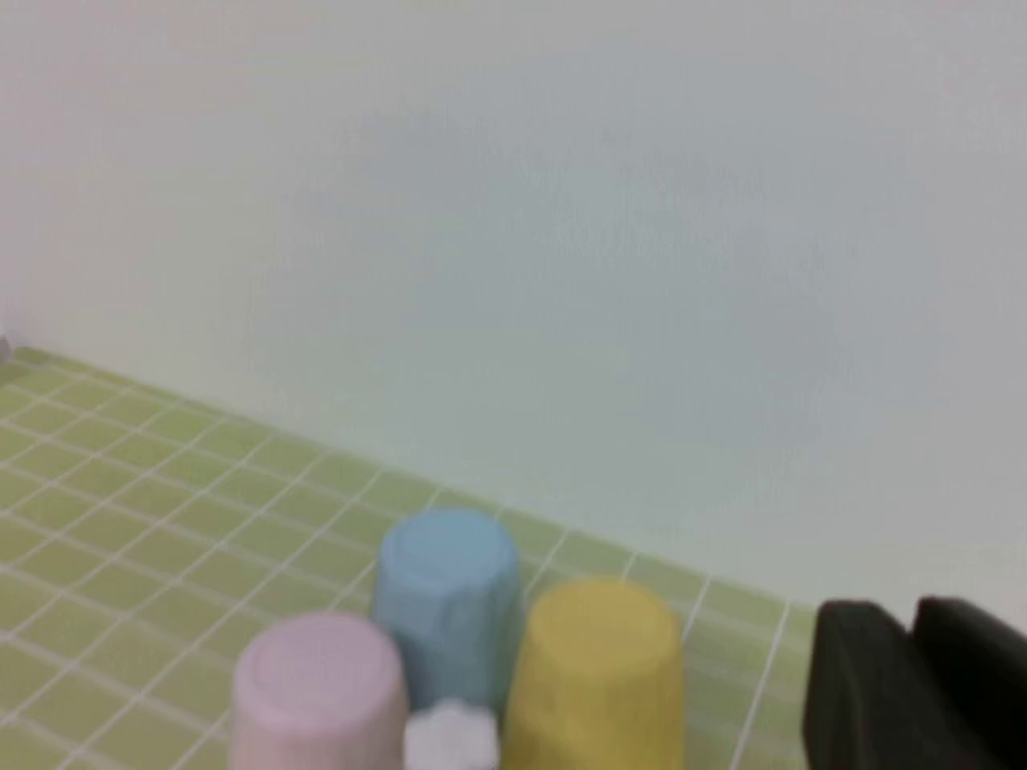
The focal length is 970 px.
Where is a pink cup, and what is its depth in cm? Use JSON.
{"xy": [320, 693], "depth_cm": 33.8}
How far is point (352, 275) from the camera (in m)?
0.655
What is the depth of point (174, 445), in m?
0.744
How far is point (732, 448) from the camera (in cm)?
57.2
